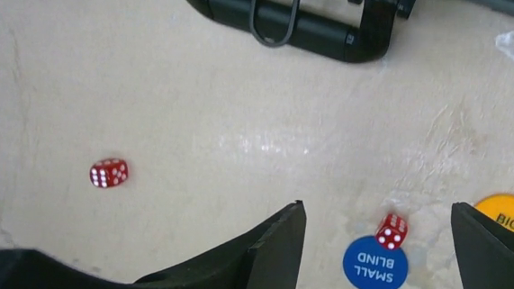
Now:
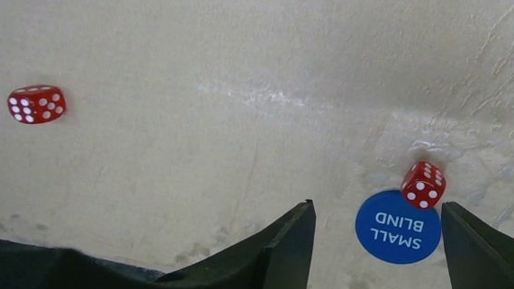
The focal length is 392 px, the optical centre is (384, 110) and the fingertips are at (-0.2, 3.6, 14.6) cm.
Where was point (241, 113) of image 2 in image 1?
[258, 179]
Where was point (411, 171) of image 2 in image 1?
[382, 220]
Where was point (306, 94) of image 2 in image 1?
[306, 165]
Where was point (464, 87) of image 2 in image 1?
[418, 160]
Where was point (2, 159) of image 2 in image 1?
[73, 214]
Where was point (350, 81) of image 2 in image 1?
[337, 155]
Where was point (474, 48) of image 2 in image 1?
[423, 133]
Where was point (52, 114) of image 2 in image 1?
[119, 180]
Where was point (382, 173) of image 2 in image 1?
[361, 222]
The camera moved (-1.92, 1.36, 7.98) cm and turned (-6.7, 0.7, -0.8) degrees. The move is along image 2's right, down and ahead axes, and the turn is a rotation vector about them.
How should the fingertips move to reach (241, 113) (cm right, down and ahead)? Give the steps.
In image 1: (258, 179)
Lens distortion: small
Corrected for the turn = (258, 179) rotated by (6.7, -0.7, 0.8) degrees = (254, 131)
Disparity in y = 131 − 113 = 18 px
Pixels from centre = 131 − 110 = 21 px
Depth = (focal length × move down − pixels from centre × move ahead) ÷ disparity = (392 × 1.36 − 21 × 7.98) ÷ 18 = (533.12 − 167.58) ÷ 18 = 365.54 ÷ 18 = 20.3 cm
Right of the camera = (x − centre x) × depth ÷ focal length = (241 − 384) × 20.3 ÷ 392 = -7.4 cm
Down from the camera = (y − centre y) × depth ÷ focal length = (113 − 110) × 20.3 ÷ 392 = 0.2 cm
From the fingertips = (right, down, depth) − fingertips = (-7.4, 0.2, 20.3) − (-0.2, 3.6, 14.6) = (-7.2, -3.4, 5.7) cm
Would closing now pinch that exact spot? no
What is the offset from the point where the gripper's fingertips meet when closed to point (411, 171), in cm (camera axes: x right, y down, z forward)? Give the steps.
In image 1: (382, 220)
Lens distortion: small
Corrected for the turn = (382, 220) rotated by (6.7, -0.7, 0.8) degrees = (376, 172)
Disparity in x = 376 − 411 = -35 px
Pixels from centre = 376 − 384 = -8 px
Depth = (focal length × move right − pixels from centre × move ahead) ÷ disparity = (392 × (-1.92) − (-8) × 7.98) ÷ (-35) = (-752.64 − (-63.84)) ÷ (-35) = -688.8 ÷ (-35) = 19.7 cm
Right of the camera = (x − centre x) × depth ÷ focal length = (411 − 384) × 19.7 ÷ 392 = 1.4 cm
Down from the camera = (y − centre y) × depth ÷ focal length = (171 − 110) × 19.7 ÷ 392 = 3.1 cm
From the fingertips = (right, down, depth) − fingertips = (1.4, 3.1, 19.7) − (-0.2, 3.6, 14.6) = (1.6, -0.5, 5.1) cm
Would closing now pinch that exact spot? no
